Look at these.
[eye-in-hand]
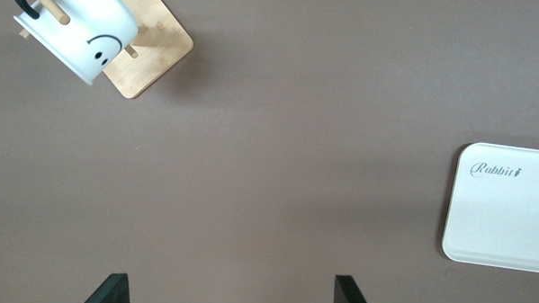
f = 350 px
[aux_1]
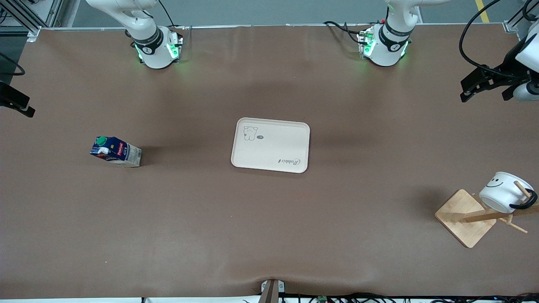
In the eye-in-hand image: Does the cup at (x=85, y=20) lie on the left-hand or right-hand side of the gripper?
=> Left.
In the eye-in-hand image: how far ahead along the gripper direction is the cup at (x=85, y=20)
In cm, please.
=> About 19.1 centimeters.
